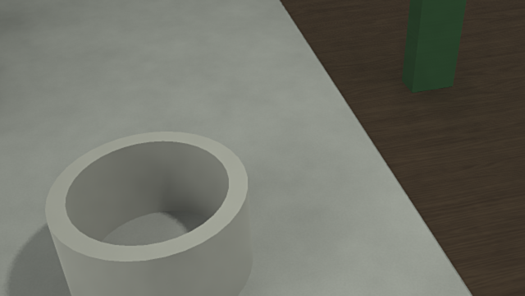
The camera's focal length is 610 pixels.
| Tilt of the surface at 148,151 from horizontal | 90 degrees |
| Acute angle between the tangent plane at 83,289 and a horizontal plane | 90 degrees |
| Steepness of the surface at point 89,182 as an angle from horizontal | 90 degrees |
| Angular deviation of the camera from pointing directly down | 54 degrees |
